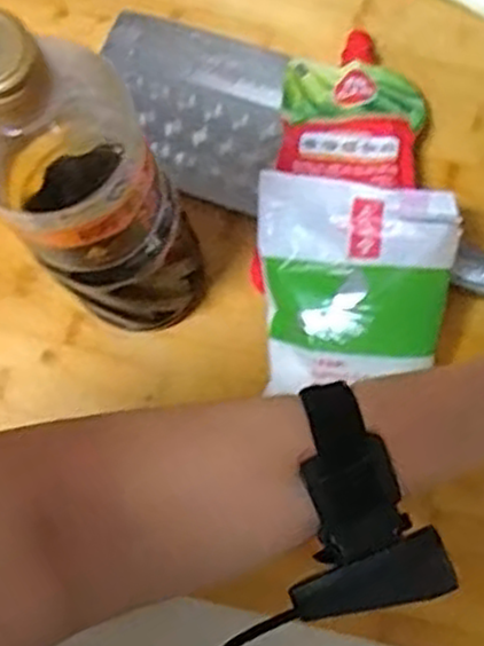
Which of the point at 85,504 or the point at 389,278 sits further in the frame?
the point at 389,278

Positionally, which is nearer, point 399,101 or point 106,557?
point 106,557

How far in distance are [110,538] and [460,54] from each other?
43.0 cm

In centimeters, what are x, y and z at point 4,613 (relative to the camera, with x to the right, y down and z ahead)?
(-8.2, 10.2, 29.6)

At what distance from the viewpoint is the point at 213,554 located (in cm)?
33.3

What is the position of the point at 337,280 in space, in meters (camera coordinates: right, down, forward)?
(0.055, -0.024, 0.480)

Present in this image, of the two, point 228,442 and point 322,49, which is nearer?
point 228,442

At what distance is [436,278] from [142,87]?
243mm

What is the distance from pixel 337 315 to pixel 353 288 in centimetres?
1.8

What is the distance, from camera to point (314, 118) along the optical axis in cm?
55.0

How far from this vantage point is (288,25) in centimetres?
58.7

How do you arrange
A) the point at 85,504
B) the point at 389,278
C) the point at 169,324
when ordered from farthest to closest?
the point at 169,324 → the point at 389,278 → the point at 85,504

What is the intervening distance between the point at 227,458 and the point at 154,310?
194 millimetres

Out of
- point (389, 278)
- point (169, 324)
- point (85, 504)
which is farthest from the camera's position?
point (169, 324)

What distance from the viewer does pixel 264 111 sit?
1.861ft

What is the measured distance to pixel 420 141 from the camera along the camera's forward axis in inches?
22.08

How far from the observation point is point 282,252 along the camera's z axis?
1.602ft

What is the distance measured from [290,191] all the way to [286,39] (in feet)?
0.478

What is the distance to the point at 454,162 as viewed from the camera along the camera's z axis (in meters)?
0.559

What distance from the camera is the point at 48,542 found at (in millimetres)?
299

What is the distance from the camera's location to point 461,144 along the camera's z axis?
1.840 ft

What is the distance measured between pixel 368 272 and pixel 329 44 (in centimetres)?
19.6

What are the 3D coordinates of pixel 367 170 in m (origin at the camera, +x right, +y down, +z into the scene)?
(0.079, -0.095, 0.533)
